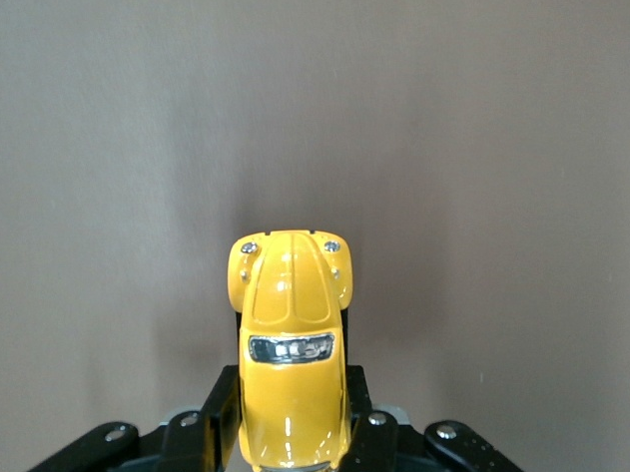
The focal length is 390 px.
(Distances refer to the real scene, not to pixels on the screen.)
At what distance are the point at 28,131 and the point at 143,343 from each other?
10.3 centimetres

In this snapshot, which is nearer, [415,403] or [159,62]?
[159,62]

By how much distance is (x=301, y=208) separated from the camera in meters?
0.183

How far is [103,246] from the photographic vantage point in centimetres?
17.0

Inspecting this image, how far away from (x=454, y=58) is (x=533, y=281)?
0.123 meters

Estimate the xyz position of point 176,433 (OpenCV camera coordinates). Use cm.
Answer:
(-4.0, 5.6, 10.9)

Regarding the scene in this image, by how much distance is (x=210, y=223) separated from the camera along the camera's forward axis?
177 millimetres

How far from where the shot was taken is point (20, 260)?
0.542ft

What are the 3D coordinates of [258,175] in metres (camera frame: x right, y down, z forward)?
(-0.026, -0.028, 0.179)

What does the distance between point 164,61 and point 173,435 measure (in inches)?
5.84

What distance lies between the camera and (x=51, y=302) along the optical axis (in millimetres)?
168

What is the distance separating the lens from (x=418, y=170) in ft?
0.626

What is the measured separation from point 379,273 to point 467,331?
58 millimetres

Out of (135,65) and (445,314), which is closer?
(135,65)

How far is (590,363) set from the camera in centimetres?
21.5

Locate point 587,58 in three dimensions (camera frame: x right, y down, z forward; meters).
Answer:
(0.143, -0.093, 0.202)

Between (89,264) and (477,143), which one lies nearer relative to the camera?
(89,264)

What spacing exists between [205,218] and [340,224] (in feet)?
0.207

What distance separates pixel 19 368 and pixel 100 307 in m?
0.043

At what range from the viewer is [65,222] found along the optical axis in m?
0.167

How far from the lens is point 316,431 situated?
0.131m
